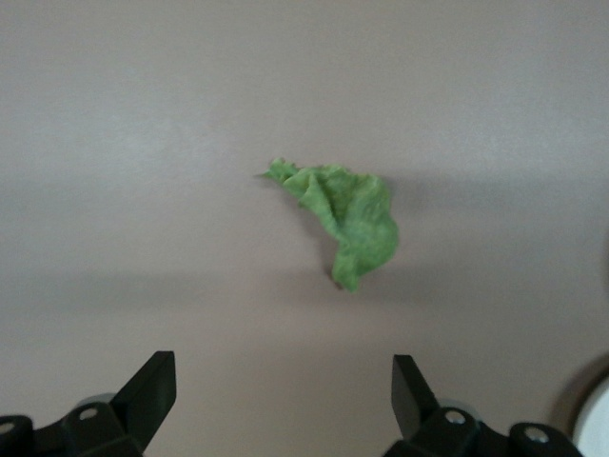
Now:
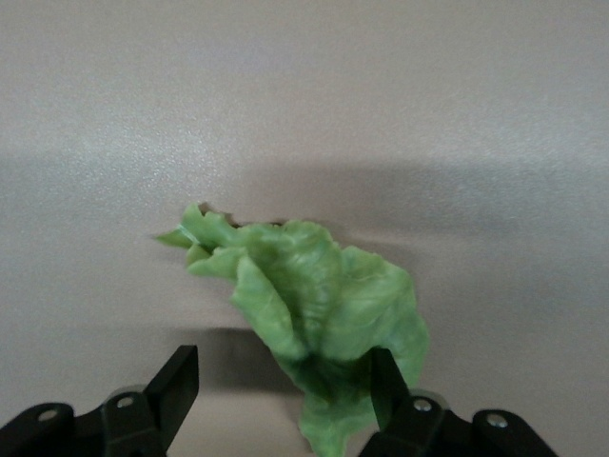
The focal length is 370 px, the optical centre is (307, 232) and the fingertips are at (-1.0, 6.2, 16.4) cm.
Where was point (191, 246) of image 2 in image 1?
[277, 178]
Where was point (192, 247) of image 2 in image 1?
[281, 177]
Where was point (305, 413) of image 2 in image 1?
[334, 258]
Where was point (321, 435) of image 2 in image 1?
[346, 270]
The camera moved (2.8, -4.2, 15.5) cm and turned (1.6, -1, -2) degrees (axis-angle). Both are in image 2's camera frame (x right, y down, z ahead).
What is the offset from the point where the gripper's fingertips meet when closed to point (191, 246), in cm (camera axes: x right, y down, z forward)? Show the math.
Match in image 1: (277, 178)
Lens distortion: small
Corrected for the turn = (277, 178) rotated by (-1.6, 1, 2) degrees = (285, 188)
Disparity in x = 285 - 191 = 94 px
Pixels from centre = 285 - 307 = -22 px
Depth = (focal length * move right - pixels from centre * move ahead) / disparity = (370 * 2.8 - (-22) * 15.5) / 94 = (1036 - (-341)) / 94 = 1377 / 94 = 14.6 cm
Right of the camera = (x - centre x) * depth / focal length = (191 - 307) * 14.6 / 370 = -4.6 cm
Down from the camera = (y - centre y) * depth / focal length = (246 - 232) * 14.6 / 370 = 0.6 cm
Offset = (right, down, depth) - fingertips = (-4.6, 0.6, 14.6) - (-1.0, 6.2, 16.4) = (-3.6, -5.6, -1.8) cm
Between the fingers? no
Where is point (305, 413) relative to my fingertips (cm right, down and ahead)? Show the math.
Match in image 1: (334, 258)
Lens distortion: small
Corrected for the turn = (334, 258) rotated by (-1.6, 1, 2) degrees = (339, 269)
Disparity in y = 269 - 413 = -144 px
Pixels from centre = 269 - 232 = 37 px
Depth = (focal length * move down - pixels from centre * move ahead) / disparity = (370 * (-4.2) - 37 * 15.5) / (-144) = (-1554 - 573.5) / (-144) = -2127.5 / (-144) = 14.8 cm
Right of the camera = (x - centre x) * depth / focal length = (305 - 307) * 14.8 / 370 = -0.1 cm
Down from the camera = (y - centre y) * depth / focal length = (413 - 232) * 14.8 / 370 = 7.2 cm
Offset = (right, down, depth) - fingertips = (-0.1, 7.2, 14.8) - (-1.0, 6.2, 16.4) = (0.9, 1.0, -1.6) cm
Between the fingers? yes
